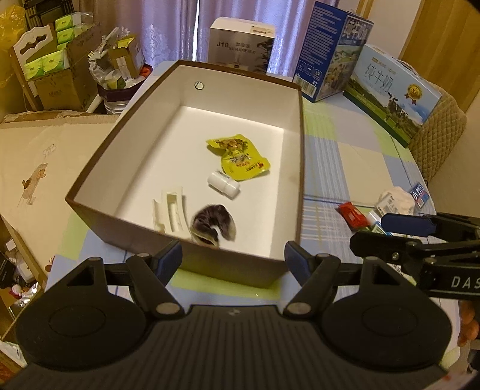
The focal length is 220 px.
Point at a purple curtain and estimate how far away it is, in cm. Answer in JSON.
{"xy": [177, 27], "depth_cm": 115.9}
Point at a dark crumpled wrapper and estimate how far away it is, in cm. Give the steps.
Position in the image: (213, 220)
Edges: (191, 236), (232, 217)
Apparent span = sqrt((232 - 191)**2 + (236 - 217)**2) = 45 px
Real span ~ 6.0 cm
Depth = focal length * real span / apparent span = 220 * 6.0 / 45 = 29.3 cm
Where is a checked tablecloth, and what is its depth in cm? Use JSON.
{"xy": [344, 167], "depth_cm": 43.1}
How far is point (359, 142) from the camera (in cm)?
49.1
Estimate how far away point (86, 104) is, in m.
0.888
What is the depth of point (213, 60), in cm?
41.9
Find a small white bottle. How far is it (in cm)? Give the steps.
Position in the image: (223, 184)
Edges: (209, 175), (238, 193)
Apparent span = sqrt((238 - 209)**2 + (193 - 175)**2) = 34 px
Real span ~ 5.2 cm
Depth = focal length * real span / apparent span = 220 * 5.2 / 34 = 33.6 cm
